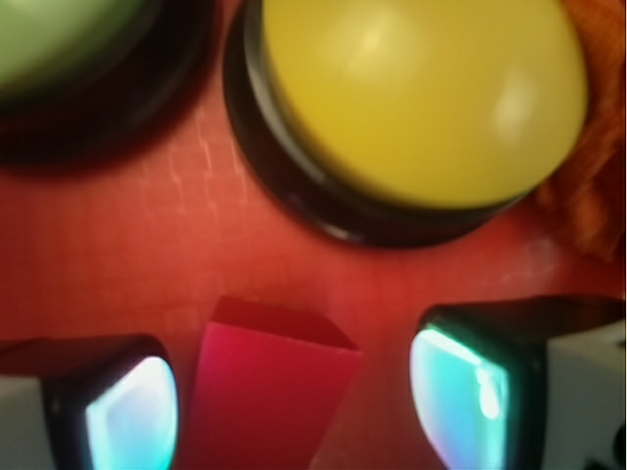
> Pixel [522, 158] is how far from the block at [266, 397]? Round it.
3 in.
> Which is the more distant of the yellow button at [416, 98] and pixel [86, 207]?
Pixel [86, 207].
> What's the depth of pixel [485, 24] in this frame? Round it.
2 in.
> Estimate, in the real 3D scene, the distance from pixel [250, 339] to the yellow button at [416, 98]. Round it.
2 in.
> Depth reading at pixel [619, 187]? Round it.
3 in.
